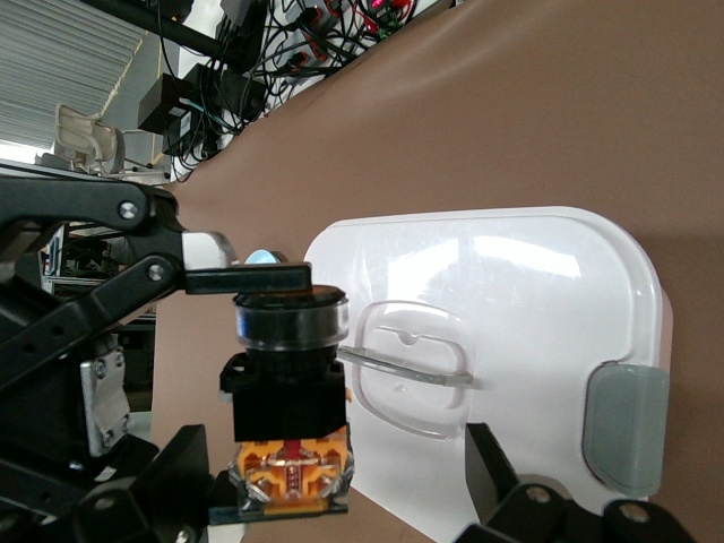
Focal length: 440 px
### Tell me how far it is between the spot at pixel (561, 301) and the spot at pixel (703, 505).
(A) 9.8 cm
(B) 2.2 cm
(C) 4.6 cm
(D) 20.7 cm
D

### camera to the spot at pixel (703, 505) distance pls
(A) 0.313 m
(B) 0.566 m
A

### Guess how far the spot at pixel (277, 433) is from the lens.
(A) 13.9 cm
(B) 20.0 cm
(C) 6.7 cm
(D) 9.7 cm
A

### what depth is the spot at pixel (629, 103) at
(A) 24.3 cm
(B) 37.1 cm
B

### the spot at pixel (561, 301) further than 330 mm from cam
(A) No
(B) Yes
A

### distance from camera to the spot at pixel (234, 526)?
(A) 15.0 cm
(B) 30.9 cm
A

